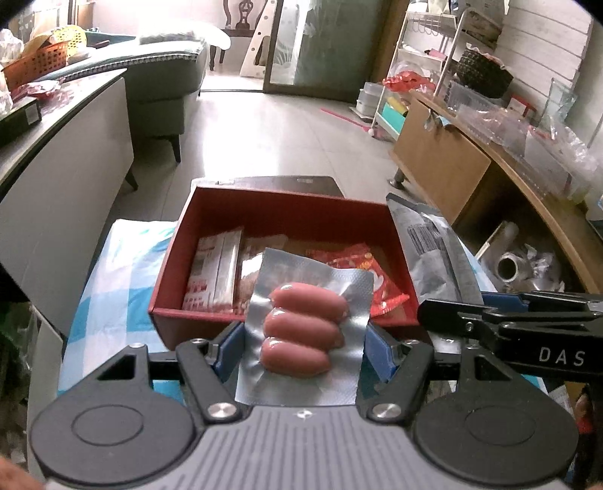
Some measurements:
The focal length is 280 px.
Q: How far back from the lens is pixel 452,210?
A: About 70.2 centimetres from the camera.
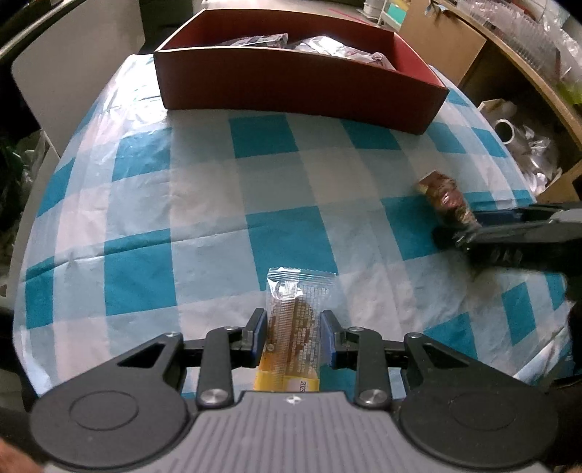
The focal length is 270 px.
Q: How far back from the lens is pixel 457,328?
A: About 18.4 centimetres from the camera.
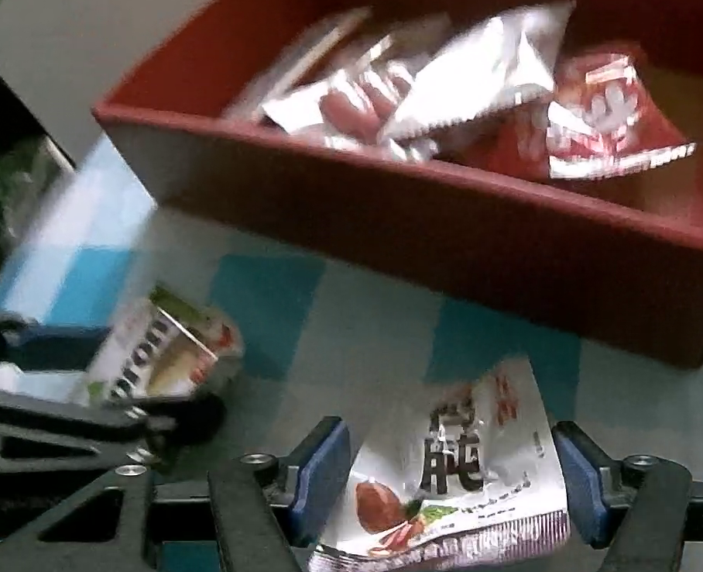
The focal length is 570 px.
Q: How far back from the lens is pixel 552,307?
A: About 19.2 centimetres from the camera.
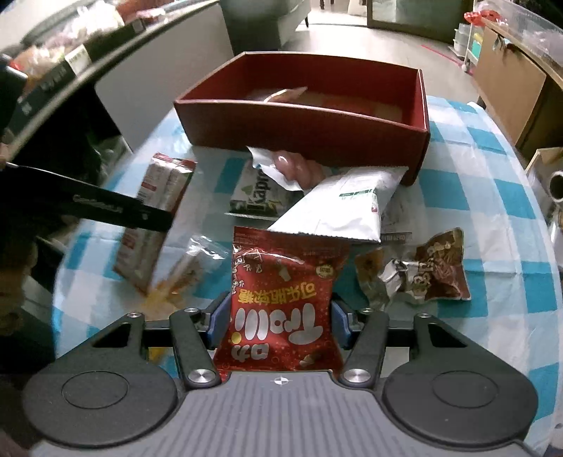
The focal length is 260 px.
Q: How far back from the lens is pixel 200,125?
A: About 29.2 centimetres from the camera.
